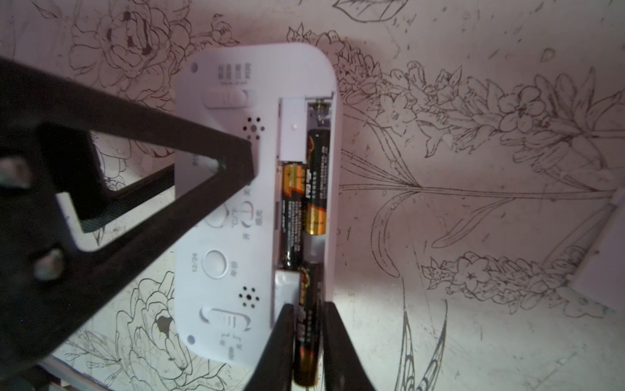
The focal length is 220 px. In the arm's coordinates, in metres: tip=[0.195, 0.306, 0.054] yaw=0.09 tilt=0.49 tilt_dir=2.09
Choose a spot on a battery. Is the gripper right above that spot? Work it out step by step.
Battery: at (306, 352)
Where the gripper would land: (308, 317)
Offset right in the image ≈ 0.001 m
Offset up in the image ≈ -0.009 m
Image right, in the arm's axes = (cos(yaw), sin(yaw)) = (cos(0.09), sin(0.09)) = (0.996, 0.090)
Image up, in the arm's axes = (-sin(yaw), cos(yaw)) = (-0.090, 0.996)
Move = offset right × image right + offset up × image up = 0.001 × (0.996, 0.090) + (-0.009) × (-0.090, 0.996) = (0.002, -0.009) m
Goal = tip + move = (0.195, 0.306) + (0.002, -0.009) = (0.197, 0.297) m
Length of the move = √(0.002² + (-0.009)²) = 0.009 m
Lined up (within 0.02 m)? 0.009 < 0.02, so yes
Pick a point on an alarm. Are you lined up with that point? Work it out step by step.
Alarm: at (233, 216)
Where the gripper would land: (308, 317)
Offset right in the image ≈ -0.034 m
Offset up in the image ≈ 0.040 m
Image right, in the arm's axes = (cos(yaw), sin(yaw)) = (cos(0.09), sin(0.09)) = (0.996, 0.090)
Image up, in the arm's axes = (-sin(yaw), cos(yaw)) = (-0.090, 0.996)
Move = offset right × image right + offset up × image up = -0.034 × (0.996, 0.090) + 0.040 × (-0.090, 0.996) = (-0.037, 0.037) m
Goal = tip + move = (0.195, 0.306) + (-0.037, 0.037) = (0.158, 0.343) m
Length of the move = √((-0.037)² + 0.037²) = 0.052 m
Lined up (within 0.02 m)? 0.052 ≥ 0.02, so no
